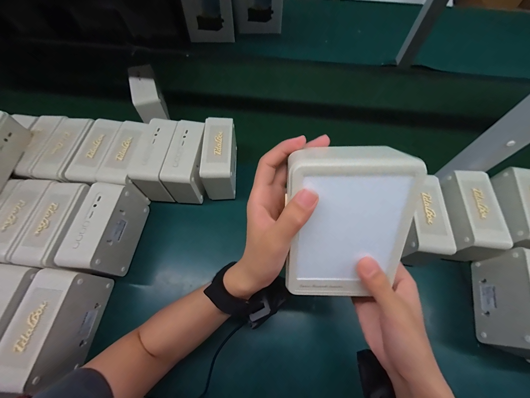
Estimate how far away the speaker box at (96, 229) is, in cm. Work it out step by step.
Edges: (122, 185), (89, 271)
Real span ≈ 16.3 cm
Span in the image = √((122 - 89)² + (271 - 185)²) = 92 px
Focal length ≈ 230 px
Distance from the camera = focal length · real span / span in the image = 230 · 16.3 / 92 = 40.8 cm
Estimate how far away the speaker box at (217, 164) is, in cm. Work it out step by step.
Edges: (219, 117), (216, 200)
Real span ≈ 17.0 cm
Span in the image = √((219 - 216)² + (200 - 117)²) = 83 px
Distance from the camera = focal length · real span / span in the image = 230 · 17.0 / 83 = 47.1 cm
